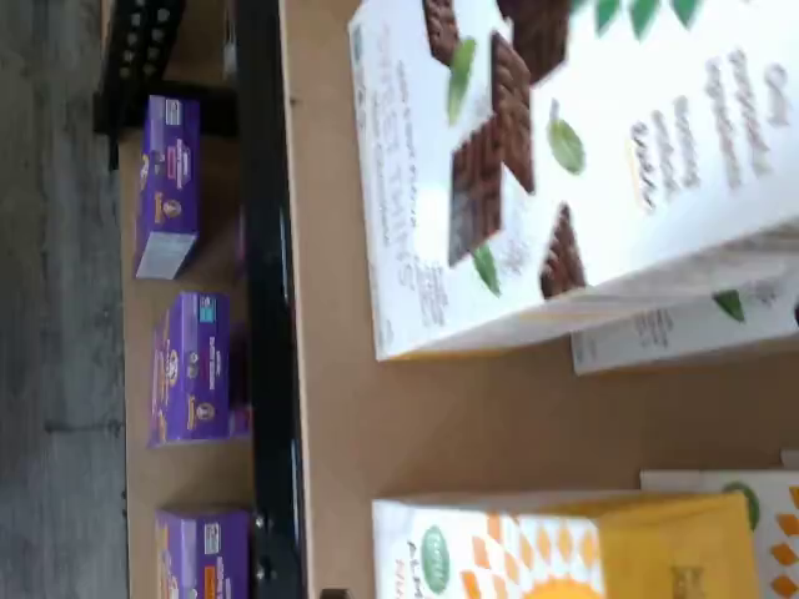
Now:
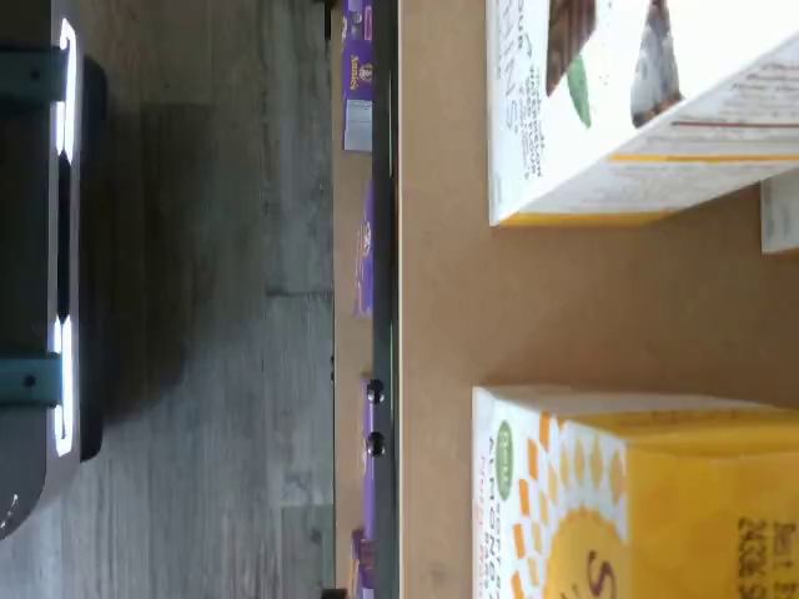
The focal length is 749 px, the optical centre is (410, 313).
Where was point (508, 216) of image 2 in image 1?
[402, 352]
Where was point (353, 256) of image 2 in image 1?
[148, 384]
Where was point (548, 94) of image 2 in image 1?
[451, 265]
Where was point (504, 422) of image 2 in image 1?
[434, 526]
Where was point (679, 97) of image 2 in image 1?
[585, 284]
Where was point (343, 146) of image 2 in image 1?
[135, 275]
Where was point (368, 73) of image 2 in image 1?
[173, 208]
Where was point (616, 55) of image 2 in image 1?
[523, 249]
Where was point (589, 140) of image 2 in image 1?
[499, 304]
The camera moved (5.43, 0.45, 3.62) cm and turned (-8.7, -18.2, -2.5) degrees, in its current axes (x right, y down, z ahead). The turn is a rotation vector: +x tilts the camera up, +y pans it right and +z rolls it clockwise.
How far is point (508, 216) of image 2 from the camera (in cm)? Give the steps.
In image 1: (402, 352)
Lens distortion: small
Without the rotation = (402, 352) rotated by (8.7, 18.2, 2.5) degrees = (649, 241)
Disparity in x = 649 - 508 = 141 px
Pixels from centre = 649 - 410 = 239 px
Depth = (focal length * move right - pixels from centre * move ahead) / disparity = (749 * 5.43 - 239 * 3.62) / 141 = (4067.07 - 865.18) / 141 = 3201.89 / 141 = 22.7 cm
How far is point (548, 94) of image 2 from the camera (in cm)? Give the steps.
In image 1: (451, 265)
Lens distortion: small
Without the rotation = (451, 265) rotated by (8.7, 18.2, 2.5) degrees = (712, 148)
Disparity in x = 712 - 548 = 164 px
Pixels from centre = 712 - 410 = 302 px
Depth = (focal length * move right - pixels from centre * move ahead) / disparity = (749 * 5.43 - 302 * 3.62) / 164 = (4067.07 - 1093.24) / 164 = 2973.83 / 164 = 18.1 cm
